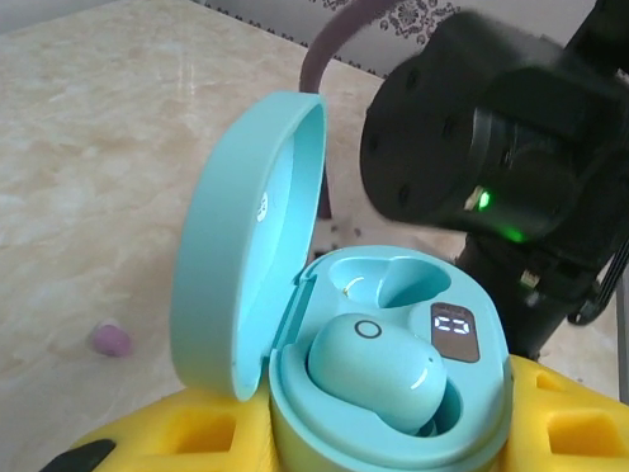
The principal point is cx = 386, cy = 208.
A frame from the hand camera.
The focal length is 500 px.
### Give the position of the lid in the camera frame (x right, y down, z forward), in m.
(-0.015, 0.002, 0.056)

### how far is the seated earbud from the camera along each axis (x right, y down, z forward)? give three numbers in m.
(-0.003, 0.022, 0.071)

